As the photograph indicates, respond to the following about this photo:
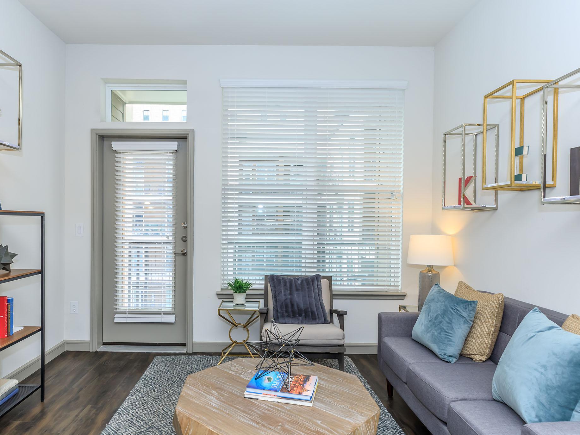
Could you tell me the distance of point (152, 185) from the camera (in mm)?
3828

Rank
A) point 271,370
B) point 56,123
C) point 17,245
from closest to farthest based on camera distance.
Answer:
point 271,370
point 17,245
point 56,123

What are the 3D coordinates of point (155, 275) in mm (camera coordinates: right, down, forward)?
(-1410, 604, 3822)

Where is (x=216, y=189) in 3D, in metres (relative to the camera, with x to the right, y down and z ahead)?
(-0.75, -0.28, 3.77)

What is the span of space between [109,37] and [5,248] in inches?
90.8

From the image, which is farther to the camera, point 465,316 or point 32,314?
point 32,314

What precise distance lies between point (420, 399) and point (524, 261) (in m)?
1.13

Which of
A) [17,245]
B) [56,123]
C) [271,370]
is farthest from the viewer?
[56,123]

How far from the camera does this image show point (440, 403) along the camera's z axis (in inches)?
79.6

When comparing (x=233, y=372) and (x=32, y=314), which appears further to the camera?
(x=32, y=314)

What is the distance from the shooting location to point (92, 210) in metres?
3.67

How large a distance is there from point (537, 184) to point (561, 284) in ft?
1.91

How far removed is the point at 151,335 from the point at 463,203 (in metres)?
3.22

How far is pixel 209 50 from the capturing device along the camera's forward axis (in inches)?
149

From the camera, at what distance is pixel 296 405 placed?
1.86m

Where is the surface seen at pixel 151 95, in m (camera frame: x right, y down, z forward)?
(-1.46, -1.28, 3.89)

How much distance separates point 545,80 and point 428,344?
178cm

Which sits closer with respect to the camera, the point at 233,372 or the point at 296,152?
the point at 233,372

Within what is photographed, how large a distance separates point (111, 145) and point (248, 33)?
177 cm

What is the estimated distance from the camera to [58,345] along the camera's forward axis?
11.5 ft

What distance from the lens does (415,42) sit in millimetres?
3879

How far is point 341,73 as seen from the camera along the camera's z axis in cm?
389

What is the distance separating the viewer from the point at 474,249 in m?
3.17
